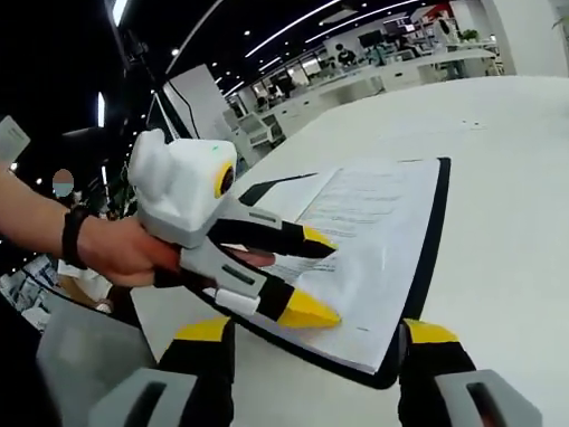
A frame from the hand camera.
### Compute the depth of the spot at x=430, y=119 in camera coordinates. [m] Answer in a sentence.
Along the camera's viewing axis, the spot at x=430, y=119 is 0.436 m out.

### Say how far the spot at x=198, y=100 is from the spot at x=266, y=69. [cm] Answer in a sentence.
From the spot at x=198, y=100 to the spot at x=266, y=69 it is 199.0 cm.

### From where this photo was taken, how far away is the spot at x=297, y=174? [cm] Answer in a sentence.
Measured from the camera, the spot at x=297, y=174 is 53.3 cm away.

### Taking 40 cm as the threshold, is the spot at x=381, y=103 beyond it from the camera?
yes

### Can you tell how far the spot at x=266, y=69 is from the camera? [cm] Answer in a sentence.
Seen from the camera, the spot at x=266, y=69 lies at a depth of 504.5 cm.

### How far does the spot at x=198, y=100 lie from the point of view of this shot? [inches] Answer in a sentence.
Seen from the camera, the spot at x=198, y=100 lies at a depth of 163.1 in.

